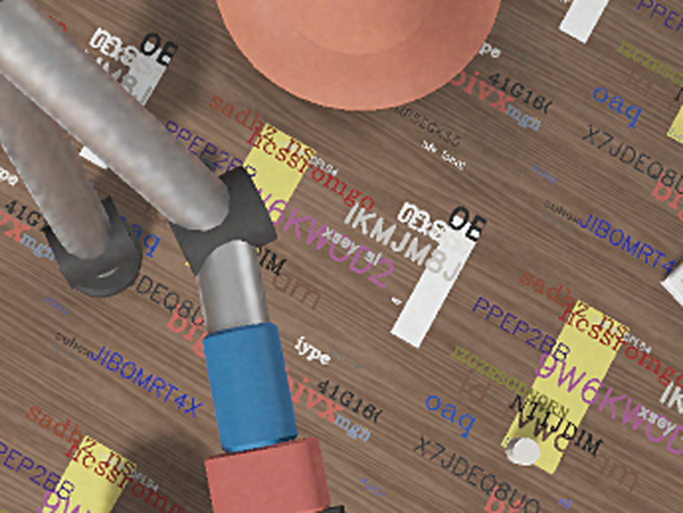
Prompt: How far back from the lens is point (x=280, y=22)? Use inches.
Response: 47.6 inches

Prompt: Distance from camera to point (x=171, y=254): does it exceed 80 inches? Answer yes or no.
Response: no

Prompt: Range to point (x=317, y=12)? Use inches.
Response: 47.9 inches

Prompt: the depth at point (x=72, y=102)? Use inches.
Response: 29.5 inches

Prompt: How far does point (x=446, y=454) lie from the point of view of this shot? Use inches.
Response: 46.9 inches

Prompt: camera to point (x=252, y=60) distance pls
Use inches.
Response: 46.8 inches

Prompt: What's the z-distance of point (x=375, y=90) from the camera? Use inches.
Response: 47.3 inches

